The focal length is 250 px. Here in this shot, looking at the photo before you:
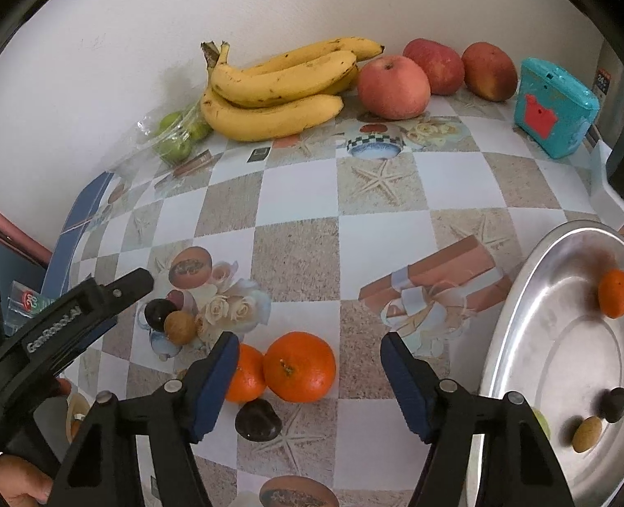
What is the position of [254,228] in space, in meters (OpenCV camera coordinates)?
(-0.046, -0.020, 0.198)

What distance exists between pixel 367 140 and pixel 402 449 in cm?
23.7

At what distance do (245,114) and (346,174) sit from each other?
13.4cm

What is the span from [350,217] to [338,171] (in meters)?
0.048

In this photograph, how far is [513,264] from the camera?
13.0cm

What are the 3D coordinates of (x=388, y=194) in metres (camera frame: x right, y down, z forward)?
(0.057, -0.044, 0.178)

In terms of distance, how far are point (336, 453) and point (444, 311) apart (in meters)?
0.107

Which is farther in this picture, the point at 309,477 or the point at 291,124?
the point at 291,124

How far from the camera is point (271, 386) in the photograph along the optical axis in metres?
0.119

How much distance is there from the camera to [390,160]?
0.630ft

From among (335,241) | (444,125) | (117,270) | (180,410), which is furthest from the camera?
(117,270)

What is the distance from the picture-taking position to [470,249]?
0.473ft

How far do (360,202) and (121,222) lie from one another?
0.308m

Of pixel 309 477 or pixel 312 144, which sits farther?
pixel 312 144

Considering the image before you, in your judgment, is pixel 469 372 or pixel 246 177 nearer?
pixel 469 372

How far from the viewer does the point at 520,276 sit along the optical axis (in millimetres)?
99

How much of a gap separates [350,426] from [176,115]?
0.443m

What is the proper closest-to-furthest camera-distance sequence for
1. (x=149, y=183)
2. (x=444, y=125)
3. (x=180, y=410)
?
1. (x=180, y=410)
2. (x=444, y=125)
3. (x=149, y=183)

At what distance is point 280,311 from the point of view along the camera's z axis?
163mm

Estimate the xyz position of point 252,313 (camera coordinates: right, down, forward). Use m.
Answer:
(-0.041, 0.041, 0.168)

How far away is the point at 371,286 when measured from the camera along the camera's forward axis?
0.504 ft

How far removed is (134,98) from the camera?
30.2cm

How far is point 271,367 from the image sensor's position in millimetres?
119
